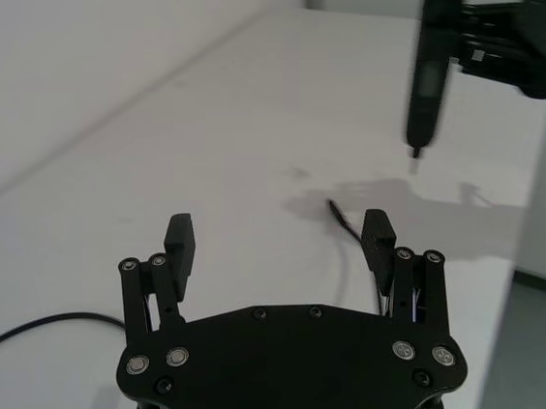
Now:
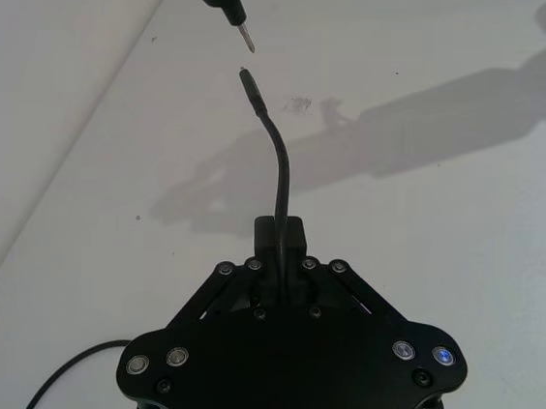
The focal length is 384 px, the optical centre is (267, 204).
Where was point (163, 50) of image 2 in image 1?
[187, 96]
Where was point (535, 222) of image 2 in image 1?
[465, 308]
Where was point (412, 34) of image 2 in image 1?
[398, 153]
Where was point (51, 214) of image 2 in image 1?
[32, 193]
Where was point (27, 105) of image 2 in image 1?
[53, 92]
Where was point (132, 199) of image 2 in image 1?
[124, 203]
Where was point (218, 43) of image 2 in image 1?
[239, 107]
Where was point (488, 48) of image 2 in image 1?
[450, 180]
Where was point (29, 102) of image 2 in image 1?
[57, 90]
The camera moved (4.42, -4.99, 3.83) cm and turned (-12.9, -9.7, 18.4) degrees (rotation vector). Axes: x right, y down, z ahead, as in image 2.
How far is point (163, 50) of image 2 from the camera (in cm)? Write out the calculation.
Match in image 1: (187, 96)
Lens distortion: small
With the camera's turn undone = (187, 96) rotated by (12.9, 9.7, -18.4) degrees = (203, 24)
Shift in x = 203 - 163 = 40 px
Pixels from centre = 203 - 267 = -64 px
Depth = (focal length · move right - pixels from centre · move ahead) / shift = (384 · 4.42 - (-64) · 3.83) / 40 = (1697.28 - (-245.12)) / 40 = 1942.4 / 40 = 48.6 cm
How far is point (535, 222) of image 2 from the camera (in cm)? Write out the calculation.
Match in image 1: (465, 308)
Lens distortion: small
With the camera's turn undone = (465, 308) rotated by (12.9, 9.7, -18.4) degrees = (563, 142)
Shift in y = 142 - 222 = -80 px
Pixels from centre = 142 - 204 = -62 px
Depth = (focal length · move down - pixels from centre · move ahead) / shift = (384 · (-4.99) - (-62) · 3.83) / (-80) = (-1916.16 - (-237.46)) / (-80) = -1678.7 / (-80) = 21.0 cm
